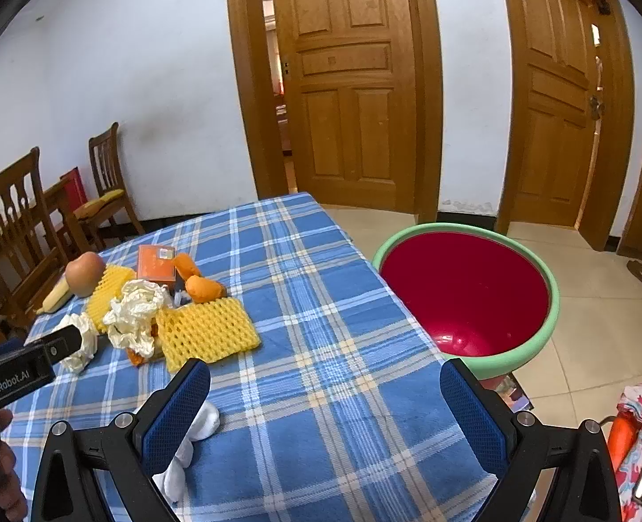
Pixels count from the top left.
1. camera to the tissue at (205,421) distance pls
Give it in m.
0.156
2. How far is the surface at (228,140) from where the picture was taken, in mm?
1333
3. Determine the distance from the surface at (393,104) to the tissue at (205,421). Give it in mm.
1532
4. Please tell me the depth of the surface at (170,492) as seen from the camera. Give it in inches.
4.1
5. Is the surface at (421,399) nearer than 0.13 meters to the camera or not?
no
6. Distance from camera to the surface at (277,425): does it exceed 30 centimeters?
no
